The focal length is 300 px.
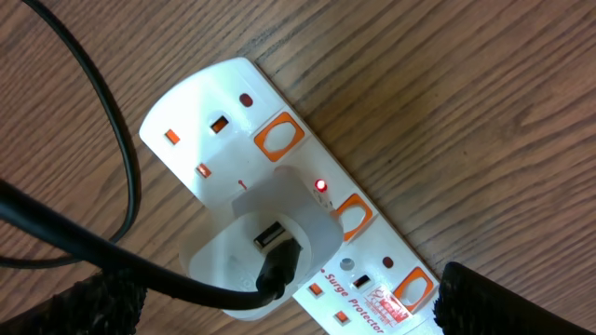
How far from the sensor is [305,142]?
0.481 ft

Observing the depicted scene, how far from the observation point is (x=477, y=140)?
16.2 cm

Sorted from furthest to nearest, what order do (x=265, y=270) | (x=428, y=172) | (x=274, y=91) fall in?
(x=428, y=172)
(x=274, y=91)
(x=265, y=270)

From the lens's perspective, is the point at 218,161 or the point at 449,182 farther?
the point at 449,182

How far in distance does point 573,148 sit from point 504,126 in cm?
4.0

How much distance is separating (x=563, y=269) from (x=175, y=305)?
0.240 meters

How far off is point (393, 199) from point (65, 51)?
0.198 meters

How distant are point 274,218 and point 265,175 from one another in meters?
0.036

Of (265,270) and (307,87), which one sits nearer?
(265,270)

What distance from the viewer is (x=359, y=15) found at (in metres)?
0.151

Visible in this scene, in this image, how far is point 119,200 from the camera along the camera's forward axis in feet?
0.593

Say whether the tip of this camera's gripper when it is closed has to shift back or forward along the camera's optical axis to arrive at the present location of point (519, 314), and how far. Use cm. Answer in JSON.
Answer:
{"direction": "back", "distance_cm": 3.1}

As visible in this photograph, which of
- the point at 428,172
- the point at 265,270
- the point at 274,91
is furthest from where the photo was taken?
the point at 428,172

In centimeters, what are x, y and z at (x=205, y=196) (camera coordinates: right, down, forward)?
(-4.5, 1.5, 15.1)

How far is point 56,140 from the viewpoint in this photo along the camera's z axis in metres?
0.174

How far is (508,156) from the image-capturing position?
0.537 feet

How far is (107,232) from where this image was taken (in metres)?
0.186

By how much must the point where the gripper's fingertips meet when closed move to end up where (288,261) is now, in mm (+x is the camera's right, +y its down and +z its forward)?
(-2, -1, 11)

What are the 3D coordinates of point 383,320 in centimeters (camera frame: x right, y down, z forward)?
(4.7, 8.3, 16.1)

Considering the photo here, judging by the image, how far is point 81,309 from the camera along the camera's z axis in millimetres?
68

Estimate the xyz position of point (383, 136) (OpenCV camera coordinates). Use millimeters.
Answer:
(48, -16, 164)

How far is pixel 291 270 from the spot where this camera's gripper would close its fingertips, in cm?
0.9

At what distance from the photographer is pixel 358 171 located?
16.9 cm

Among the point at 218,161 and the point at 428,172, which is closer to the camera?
the point at 218,161

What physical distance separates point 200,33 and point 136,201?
104 mm

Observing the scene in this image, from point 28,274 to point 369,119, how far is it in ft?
0.782

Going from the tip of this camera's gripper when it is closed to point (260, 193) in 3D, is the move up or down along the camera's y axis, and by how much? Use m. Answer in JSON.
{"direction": "up", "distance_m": 0.024}
